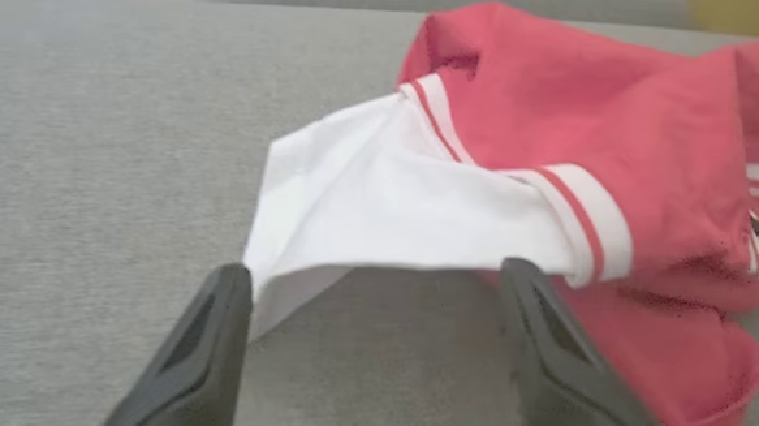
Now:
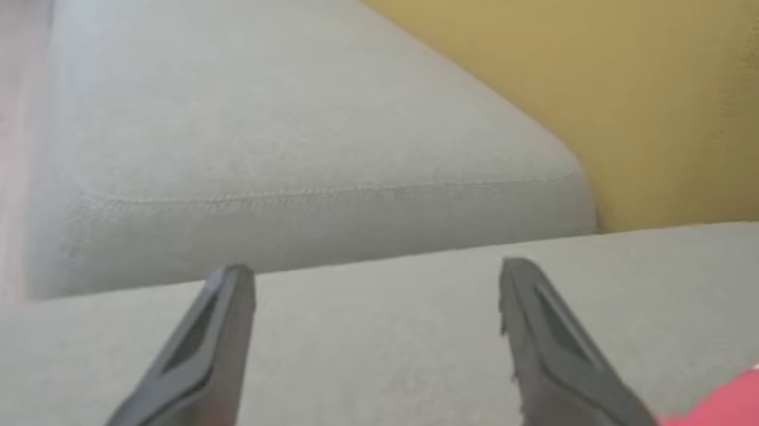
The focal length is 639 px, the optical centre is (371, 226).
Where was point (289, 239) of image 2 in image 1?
hidden
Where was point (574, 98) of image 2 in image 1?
out of view
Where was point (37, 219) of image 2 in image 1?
out of view
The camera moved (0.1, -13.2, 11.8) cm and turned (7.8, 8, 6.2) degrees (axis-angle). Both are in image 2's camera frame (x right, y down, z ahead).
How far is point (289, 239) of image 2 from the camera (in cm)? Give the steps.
In image 1: hidden, so can't triangulate
Estimated depth ≈ 55.3 cm
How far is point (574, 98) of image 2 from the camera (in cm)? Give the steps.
In image 1: out of view, so can't triangulate
Estimated depth ≈ 78.1 cm
